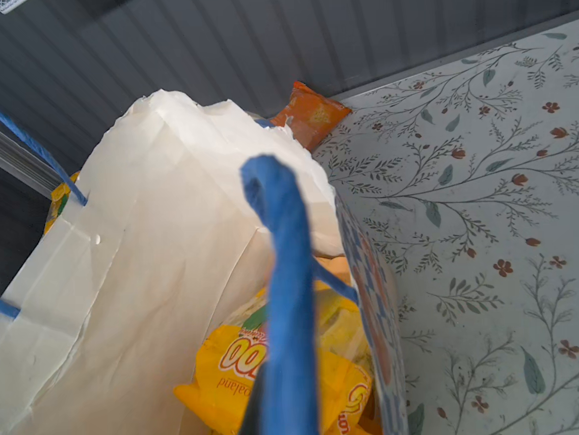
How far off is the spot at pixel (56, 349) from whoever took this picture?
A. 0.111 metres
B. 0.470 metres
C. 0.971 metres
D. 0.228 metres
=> D
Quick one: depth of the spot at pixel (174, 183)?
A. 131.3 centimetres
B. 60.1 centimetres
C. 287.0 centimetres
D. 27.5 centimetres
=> D
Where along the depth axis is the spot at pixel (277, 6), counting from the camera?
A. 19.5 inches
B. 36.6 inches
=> A
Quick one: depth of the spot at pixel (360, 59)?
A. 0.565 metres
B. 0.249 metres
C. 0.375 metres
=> A
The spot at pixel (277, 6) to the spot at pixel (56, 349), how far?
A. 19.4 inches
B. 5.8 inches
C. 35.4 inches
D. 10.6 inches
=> A
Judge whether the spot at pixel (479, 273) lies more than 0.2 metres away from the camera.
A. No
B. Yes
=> B
